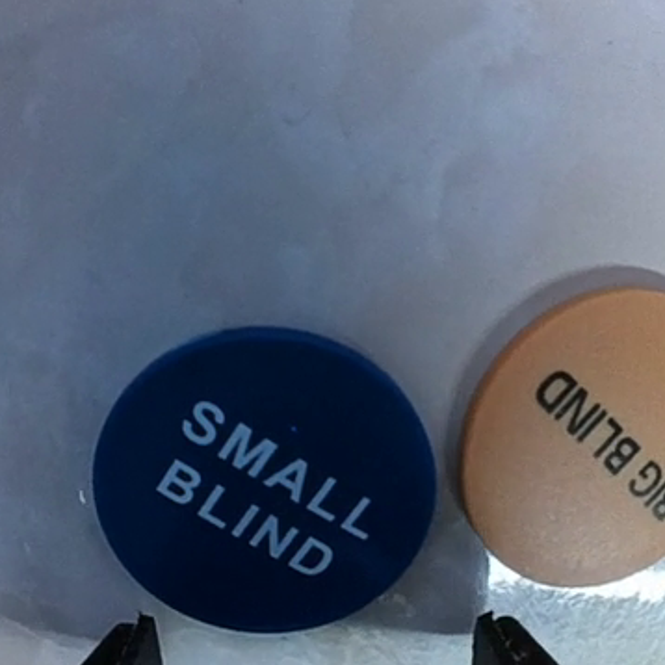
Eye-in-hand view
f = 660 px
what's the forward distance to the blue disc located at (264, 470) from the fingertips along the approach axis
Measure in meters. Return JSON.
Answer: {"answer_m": 0.008}
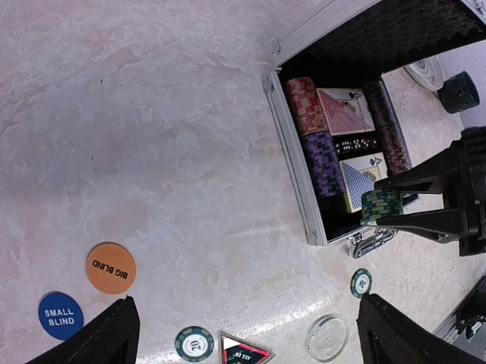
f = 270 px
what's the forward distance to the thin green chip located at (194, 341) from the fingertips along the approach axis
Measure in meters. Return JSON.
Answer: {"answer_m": 0.078}
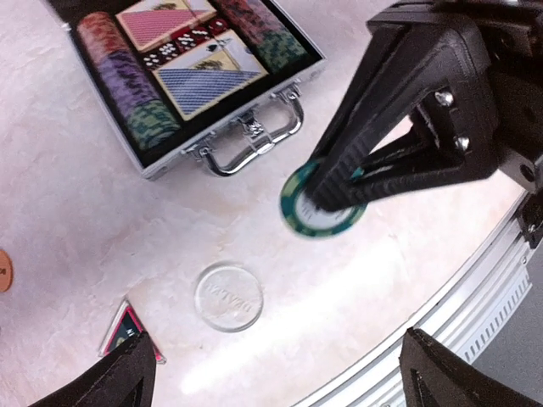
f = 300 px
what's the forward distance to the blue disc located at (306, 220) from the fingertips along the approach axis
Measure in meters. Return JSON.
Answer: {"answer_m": 0.049}
